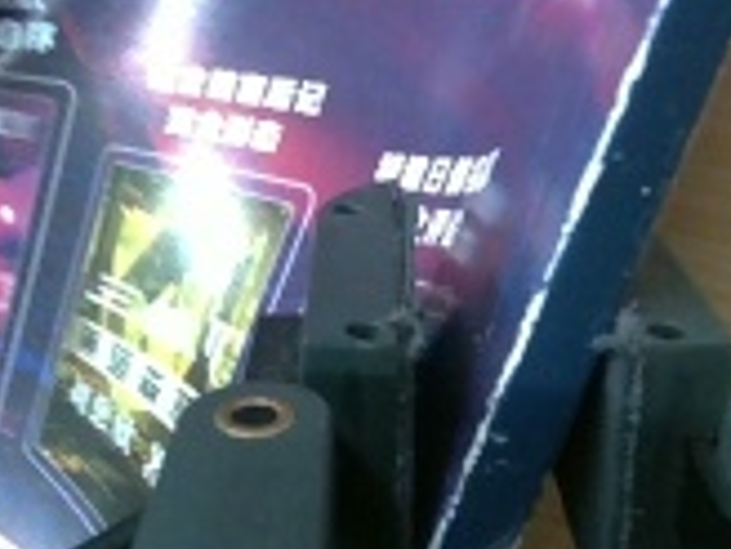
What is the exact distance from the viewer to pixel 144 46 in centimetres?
14.7

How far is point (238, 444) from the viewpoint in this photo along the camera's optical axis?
0.069 meters

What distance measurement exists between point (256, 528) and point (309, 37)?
9.4 cm

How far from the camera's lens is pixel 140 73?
0.148 m

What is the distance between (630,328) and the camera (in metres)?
0.077

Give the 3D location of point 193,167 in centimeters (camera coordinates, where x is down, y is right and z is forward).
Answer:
(-1.7, -2.7, 15.1)

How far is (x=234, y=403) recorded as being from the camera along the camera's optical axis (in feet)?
0.242

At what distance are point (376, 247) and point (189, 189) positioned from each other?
0.229ft

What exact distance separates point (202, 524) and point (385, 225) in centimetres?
3.9

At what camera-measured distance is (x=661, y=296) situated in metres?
0.082

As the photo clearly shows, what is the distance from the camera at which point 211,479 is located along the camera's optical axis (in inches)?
2.58

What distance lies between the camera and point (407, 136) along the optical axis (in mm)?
133

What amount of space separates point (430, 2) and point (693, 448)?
0.229 ft

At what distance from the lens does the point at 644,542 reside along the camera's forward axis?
3.12 inches

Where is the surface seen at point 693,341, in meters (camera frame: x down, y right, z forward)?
(0.005, 0.025, 0.075)

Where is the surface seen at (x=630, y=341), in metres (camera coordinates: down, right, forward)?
(0.005, 0.021, 0.075)
